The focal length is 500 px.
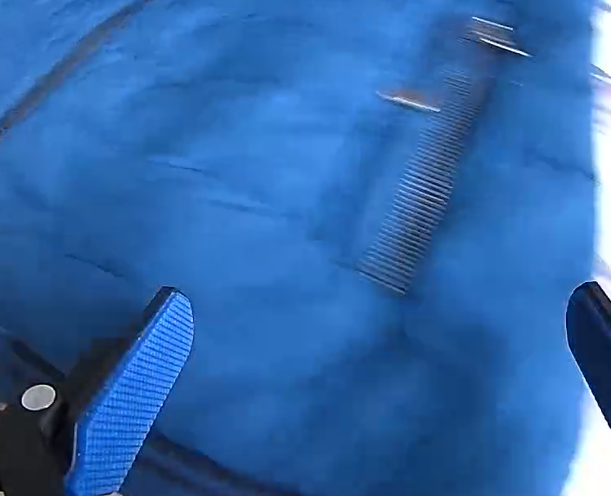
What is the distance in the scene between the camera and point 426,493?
0.385ft

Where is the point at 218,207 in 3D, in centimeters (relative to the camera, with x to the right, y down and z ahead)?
(-2.9, -1.3, 16.6)

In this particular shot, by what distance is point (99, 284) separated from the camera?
0.152 m

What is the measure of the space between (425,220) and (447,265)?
20 mm

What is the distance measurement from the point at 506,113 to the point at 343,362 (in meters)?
0.125

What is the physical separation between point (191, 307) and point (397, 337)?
60mm

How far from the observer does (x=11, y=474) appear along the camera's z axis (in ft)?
0.198

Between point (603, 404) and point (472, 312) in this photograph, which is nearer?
point (603, 404)

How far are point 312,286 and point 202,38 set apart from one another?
14.8 centimetres

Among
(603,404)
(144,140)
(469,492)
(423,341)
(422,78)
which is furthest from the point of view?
(422,78)

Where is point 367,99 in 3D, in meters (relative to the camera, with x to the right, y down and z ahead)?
(0.025, -0.061, 0.200)

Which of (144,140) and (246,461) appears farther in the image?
(144,140)

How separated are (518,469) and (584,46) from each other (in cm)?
20.0

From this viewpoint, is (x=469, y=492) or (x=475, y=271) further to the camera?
(x=475, y=271)

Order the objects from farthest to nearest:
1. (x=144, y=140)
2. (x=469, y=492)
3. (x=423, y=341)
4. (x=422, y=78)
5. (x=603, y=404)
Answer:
1. (x=422, y=78)
2. (x=144, y=140)
3. (x=423, y=341)
4. (x=469, y=492)
5. (x=603, y=404)

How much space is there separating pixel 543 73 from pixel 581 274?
0.346 ft

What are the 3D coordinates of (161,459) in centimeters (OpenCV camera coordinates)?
(-4.1, 5.9, 12.7)

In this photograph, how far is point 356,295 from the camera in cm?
15.2

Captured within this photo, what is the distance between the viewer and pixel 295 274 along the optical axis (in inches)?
6.09

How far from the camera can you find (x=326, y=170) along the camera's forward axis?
0.178 meters

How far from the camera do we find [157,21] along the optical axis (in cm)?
24.7

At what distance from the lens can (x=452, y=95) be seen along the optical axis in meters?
0.203

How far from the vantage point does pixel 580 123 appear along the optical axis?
18.6 cm
